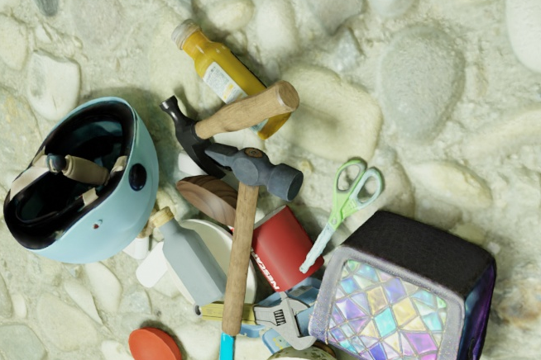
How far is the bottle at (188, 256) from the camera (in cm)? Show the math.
Opposite edges: (159, 210), (218, 300)
Physical size ≈ 16.7 cm
Apparent size = √((218 - 159)² + (300 - 210)²) = 108 px
Focal length ≈ 760 px
Distance = focal length × physical size / apparent size = 760 × 16.7 / 108 = 117.5 cm
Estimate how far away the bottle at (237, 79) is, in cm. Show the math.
Opposite edges: (176, 27), (280, 128)
Physical size ≈ 19.2 cm
Apparent size = √((280 - 176)² + (128 - 27)²) = 145 px
Distance = focal length × physical size / apparent size = 760 × 19.2 / 145 = 100.6 cm
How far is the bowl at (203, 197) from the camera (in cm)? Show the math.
Opposite edges: (176, 183), (234, 223)
Physical size ≈ 10.1 cm
Apparent size = √((234 - 176)² + (223 - 183)²) = 70 px
Distance = focal length × physical size / apparent size = 760 × 10.1 / 70 = 109.7 cm
